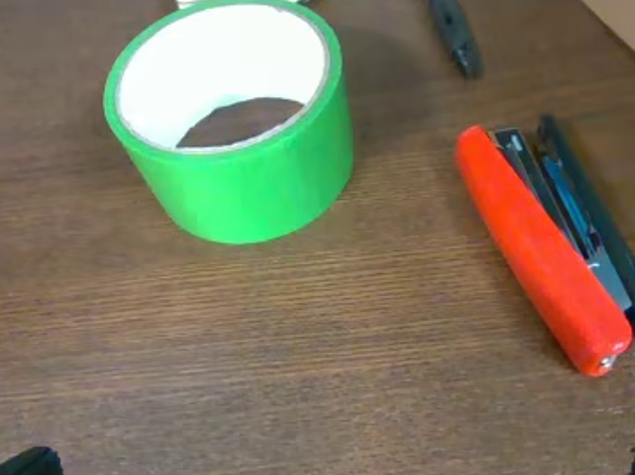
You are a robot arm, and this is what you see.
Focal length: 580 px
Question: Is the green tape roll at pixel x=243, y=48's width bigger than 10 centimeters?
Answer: nope

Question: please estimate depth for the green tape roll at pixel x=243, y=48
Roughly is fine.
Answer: 25 centimeters

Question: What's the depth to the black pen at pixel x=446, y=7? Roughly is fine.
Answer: 28 centimeters

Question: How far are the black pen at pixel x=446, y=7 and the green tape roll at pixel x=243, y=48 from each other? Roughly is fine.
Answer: 11 centimeters

